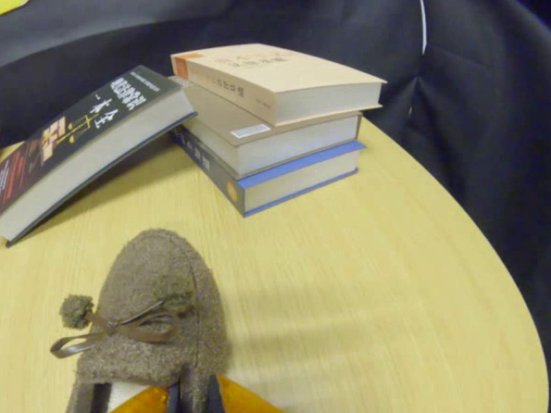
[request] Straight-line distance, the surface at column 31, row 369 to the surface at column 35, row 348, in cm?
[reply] It's about 2.2 cm.
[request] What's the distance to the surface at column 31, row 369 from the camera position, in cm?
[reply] Roughly 13.4 cm.
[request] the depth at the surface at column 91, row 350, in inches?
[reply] Roughly 4.3 in.
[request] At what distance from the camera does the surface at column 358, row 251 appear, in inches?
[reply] Maybe 10.1 in.
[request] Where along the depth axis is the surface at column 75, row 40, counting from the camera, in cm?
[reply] It's 40.5 cm away.
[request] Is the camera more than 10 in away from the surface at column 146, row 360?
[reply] Nope.
